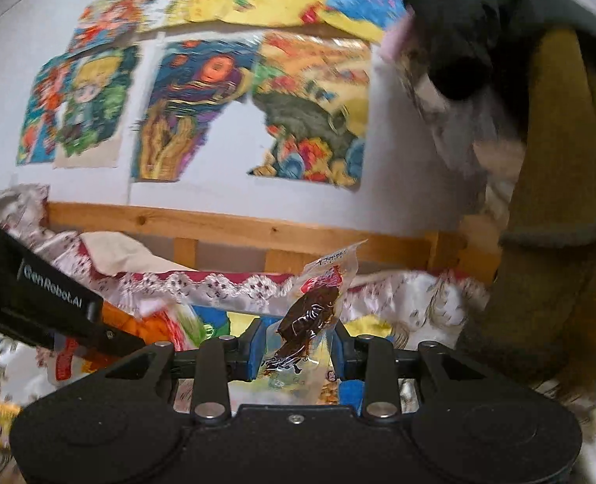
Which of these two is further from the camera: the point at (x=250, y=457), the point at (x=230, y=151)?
The point at (x=230, y=151)
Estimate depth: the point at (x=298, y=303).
Around 14.3 cm
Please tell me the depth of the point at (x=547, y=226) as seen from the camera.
Around 15.6 cm
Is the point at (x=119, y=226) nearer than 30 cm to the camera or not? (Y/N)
N
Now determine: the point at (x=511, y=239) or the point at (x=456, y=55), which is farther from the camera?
The point at (x=456, y=55)
